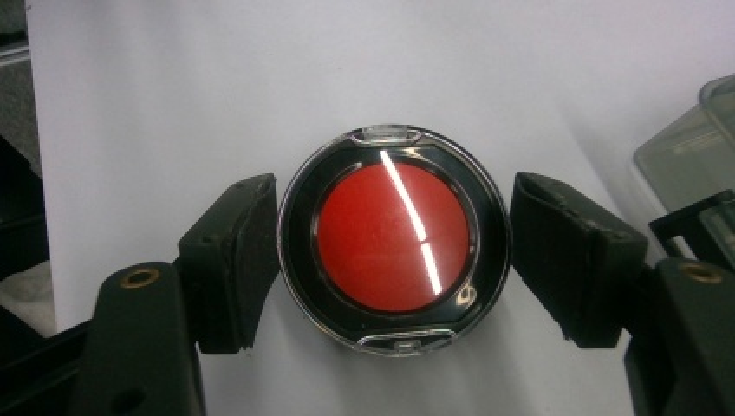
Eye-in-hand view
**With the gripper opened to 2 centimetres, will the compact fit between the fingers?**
no

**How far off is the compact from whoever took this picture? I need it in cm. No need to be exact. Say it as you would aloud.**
nine centimetres

